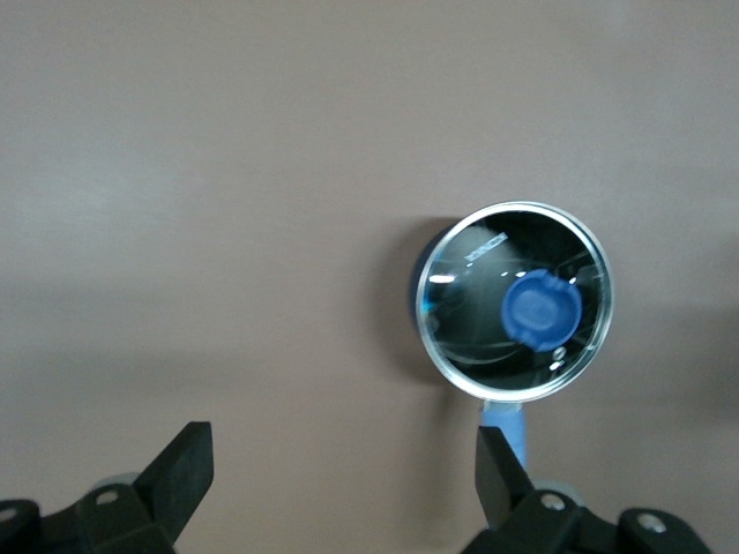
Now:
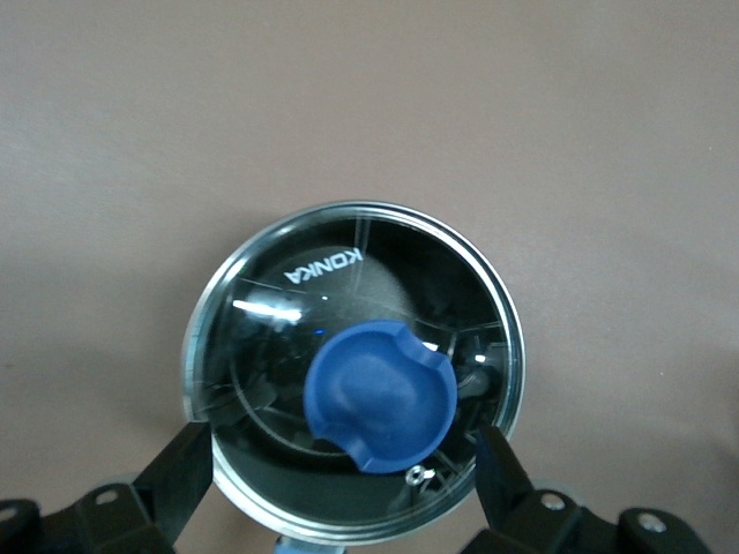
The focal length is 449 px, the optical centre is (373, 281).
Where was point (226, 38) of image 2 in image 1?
[368, 109]
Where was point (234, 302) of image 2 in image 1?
[434, 279]
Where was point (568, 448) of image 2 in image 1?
[647, 328]
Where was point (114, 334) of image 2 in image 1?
[346, 312]
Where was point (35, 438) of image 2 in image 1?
[317, 381]
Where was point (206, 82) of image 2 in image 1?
[362, 142]
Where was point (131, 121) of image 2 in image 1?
[324, 180]
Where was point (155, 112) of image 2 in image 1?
[337, 170]
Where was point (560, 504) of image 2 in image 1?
on the gripper
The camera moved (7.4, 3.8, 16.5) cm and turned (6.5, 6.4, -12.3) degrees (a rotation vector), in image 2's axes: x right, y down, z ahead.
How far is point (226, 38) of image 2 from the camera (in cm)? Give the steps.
Same point in image 1: (368, 109)
Lens distortion: small
Corrected for the turn = (368, 109) rotated by (-6.5, -6.4, 12.3) degrees = (349, 162)
Parallax in y = 162 - 38 = 124 px
Pixels from centre = 162 - 281 = -119 px
Depth = (focal length * move down - pixels from centre * move ahead) / parallax = (449 * 3.8 - (-119) * 16.5) / 124 = (1706.2 - (-1963.5)) / 124 = 3669.7 / 124 = 29.6 cm
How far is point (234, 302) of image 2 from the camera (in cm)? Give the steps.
Same point in image 1: (434, 279)
Lens distortion: small
Corrected for the turn = (434, 279) rotated by (-6.5, -6.4, 12.3) degrees = (378, 337)
Parallax in x = 378 - 234 = 144 px
Pixels from centre = 378 - 373 = 5 px
Depth = (focal length * move right - pixels from centre * move ahead) / parallax = (449 * 7.4 - 5 * 16.5) / 144 = (3322.6 - 82.5) / 144 = 3240.1 / 144 = 22.5 cm
